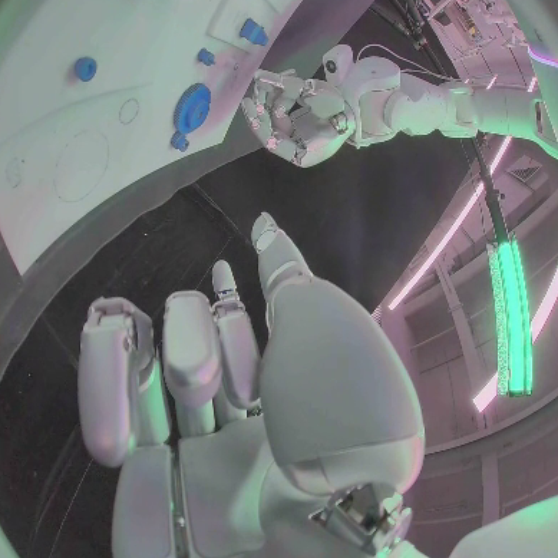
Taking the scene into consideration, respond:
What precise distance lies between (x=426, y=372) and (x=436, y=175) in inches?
88.80

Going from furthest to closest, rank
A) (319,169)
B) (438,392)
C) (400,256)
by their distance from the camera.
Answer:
(438,392) > (400,256) > (319,169)

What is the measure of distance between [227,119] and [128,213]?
0.231 m

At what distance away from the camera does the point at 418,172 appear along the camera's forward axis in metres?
0.781

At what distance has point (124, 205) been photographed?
0.215 metres

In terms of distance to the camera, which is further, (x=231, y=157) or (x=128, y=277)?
(x=128, y=277)

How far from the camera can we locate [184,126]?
213mm

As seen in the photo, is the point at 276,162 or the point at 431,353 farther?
the point at 431,353

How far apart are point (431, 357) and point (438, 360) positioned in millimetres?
116

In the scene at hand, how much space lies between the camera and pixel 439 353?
1980 millimetres

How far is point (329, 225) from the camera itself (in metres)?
0.973

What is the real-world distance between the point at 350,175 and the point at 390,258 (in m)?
0.472

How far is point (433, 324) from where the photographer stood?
223.0cm

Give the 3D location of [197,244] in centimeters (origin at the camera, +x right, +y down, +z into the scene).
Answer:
(-38.4, -13.4, 86.3)

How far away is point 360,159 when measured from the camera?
0.794 m

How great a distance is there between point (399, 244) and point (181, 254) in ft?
3.722

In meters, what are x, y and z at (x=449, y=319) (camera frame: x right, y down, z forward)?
(2.343, 0.389, 2.019)

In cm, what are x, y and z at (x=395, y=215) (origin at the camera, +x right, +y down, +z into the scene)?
(61.2, -27.7, 90.4)

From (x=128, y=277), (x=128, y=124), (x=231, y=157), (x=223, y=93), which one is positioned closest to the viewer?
(x=128, y=124)

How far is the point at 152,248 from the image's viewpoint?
28.35 inches

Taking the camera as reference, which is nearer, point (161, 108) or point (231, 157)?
point (161, 108)

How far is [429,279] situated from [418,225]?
2.181 metres

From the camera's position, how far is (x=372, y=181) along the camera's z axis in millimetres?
835
